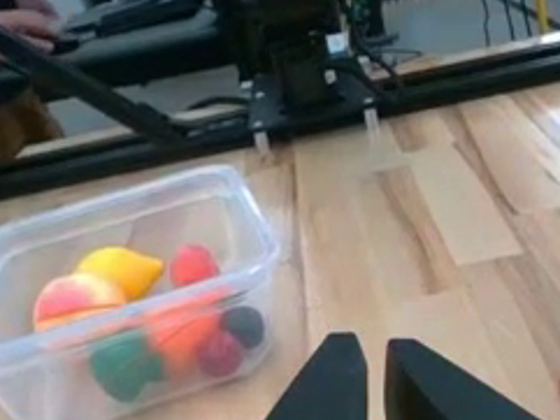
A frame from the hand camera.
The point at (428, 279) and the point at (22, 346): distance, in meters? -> Approx. 0.235 m
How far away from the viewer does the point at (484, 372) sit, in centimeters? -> Approx. 36.1 cm
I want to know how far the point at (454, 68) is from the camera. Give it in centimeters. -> Approx. 78.8 cm
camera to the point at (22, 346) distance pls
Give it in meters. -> Approx. 0.342 m
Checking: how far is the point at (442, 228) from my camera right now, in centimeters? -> Approx. 50.7 cm
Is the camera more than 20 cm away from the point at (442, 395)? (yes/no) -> No
